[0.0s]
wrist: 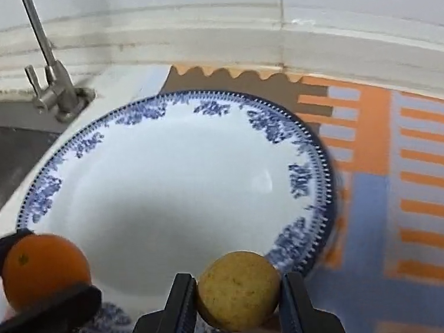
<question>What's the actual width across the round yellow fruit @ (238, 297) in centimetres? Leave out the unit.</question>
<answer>2.6</answer>
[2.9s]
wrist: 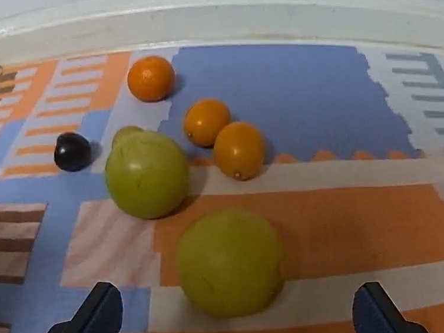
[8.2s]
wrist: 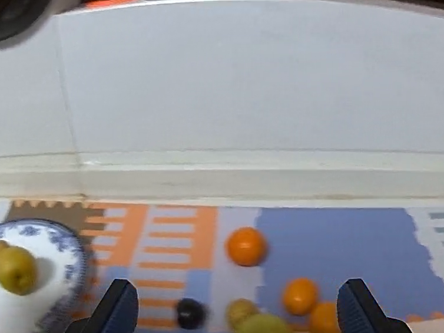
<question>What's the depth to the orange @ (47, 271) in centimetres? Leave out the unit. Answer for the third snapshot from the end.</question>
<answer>13.2</answer>
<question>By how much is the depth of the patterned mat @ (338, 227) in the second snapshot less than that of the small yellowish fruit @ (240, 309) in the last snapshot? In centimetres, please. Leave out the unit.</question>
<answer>8.5</answer>
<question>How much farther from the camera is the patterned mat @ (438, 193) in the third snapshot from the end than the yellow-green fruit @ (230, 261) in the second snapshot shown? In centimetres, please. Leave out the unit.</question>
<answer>8.0</answer>
